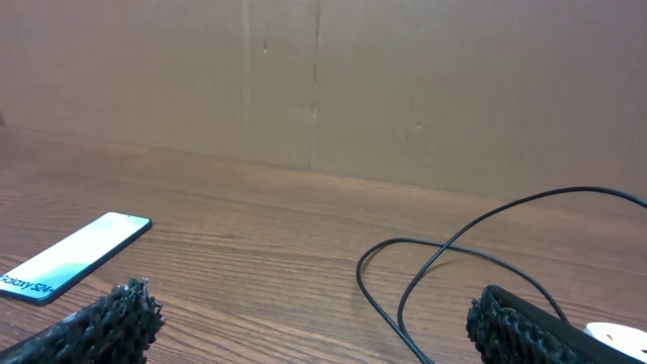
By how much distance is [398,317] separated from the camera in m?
0.327

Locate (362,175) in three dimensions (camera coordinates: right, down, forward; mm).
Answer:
(81, -10, 636)

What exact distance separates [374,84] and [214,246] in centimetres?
37.3

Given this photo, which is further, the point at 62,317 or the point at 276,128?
the point at 276,128

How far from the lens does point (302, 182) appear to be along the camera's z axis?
2.000ft

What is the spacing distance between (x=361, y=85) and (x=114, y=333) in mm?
554

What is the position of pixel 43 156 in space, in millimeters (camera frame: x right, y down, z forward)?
(-565, -49, 663)

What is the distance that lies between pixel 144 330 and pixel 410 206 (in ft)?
1.628

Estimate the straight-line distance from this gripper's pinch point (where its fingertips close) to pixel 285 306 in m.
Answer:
0.260

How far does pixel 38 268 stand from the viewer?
36.0cm

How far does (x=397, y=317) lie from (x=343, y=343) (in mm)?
64

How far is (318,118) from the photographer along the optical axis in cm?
61.7

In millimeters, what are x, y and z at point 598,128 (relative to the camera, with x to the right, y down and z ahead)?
(439, -81, 511)

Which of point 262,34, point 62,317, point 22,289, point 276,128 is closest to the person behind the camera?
point 62,317

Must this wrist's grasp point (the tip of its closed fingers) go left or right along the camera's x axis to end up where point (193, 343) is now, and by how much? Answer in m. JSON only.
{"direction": "left", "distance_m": 0.113}

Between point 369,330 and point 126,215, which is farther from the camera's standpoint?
point 126,215

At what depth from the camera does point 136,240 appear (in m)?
0.423

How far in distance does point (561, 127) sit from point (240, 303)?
550 millimetres

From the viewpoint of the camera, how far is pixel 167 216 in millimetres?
478

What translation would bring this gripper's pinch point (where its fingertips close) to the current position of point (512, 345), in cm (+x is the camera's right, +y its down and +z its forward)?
(4.8, 0.6, -1.4)

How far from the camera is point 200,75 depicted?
0.645 metres

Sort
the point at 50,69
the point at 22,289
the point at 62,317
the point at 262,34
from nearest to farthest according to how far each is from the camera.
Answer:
the point at 62,317, the point at 22,289, the point at 262,34, the point at 50,69

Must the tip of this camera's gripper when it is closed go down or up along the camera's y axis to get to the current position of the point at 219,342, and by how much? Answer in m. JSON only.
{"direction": "down", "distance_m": 0.111}

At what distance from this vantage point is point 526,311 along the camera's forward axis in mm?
75

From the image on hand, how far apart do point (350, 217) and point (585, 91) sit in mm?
411

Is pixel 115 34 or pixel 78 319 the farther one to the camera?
pixel 115 34

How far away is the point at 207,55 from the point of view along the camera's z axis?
2.053 feet
